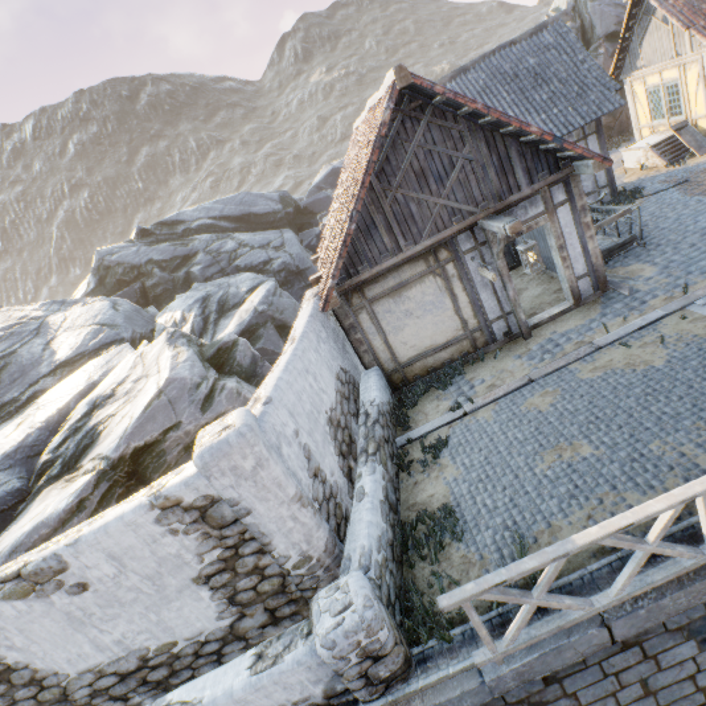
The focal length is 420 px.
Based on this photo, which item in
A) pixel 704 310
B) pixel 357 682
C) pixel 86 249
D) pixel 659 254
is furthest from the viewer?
pixel 86 249

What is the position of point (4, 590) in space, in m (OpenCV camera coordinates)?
(-3.98, 2.71, 5.15)

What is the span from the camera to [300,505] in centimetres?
516

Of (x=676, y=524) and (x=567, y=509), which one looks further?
(x=567, y=509)

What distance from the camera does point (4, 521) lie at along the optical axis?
990cm

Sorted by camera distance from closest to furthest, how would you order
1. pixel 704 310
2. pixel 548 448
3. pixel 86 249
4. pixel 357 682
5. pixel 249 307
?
1. pixel 357 682
2. pixel 548 448
3. pixel 704 310
4. pixel 249 307
5. pixel 86 249

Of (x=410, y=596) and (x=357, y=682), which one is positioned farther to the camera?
(x=410, y=596)

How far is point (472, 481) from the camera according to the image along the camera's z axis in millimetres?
6821

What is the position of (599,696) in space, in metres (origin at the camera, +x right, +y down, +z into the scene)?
(2.88, 3.99, 4.91)

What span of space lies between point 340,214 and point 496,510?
23.4 ft

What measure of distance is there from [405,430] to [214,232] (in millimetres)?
21683

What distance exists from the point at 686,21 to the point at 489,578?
18225 mm

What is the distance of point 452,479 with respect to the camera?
7078 millimetres

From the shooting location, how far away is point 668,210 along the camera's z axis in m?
11.6

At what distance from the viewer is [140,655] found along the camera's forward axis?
5.72 m

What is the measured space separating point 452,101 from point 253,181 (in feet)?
225

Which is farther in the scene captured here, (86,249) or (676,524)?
(86,249)

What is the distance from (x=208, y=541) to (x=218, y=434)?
135 cm

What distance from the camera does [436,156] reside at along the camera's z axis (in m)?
7.93

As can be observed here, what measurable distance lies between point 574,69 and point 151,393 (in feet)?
50.2

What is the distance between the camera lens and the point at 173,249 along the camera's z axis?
24294 millimetres

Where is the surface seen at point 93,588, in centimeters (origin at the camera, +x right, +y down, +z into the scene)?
(-306, 278, 526)

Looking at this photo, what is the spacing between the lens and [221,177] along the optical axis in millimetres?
75336
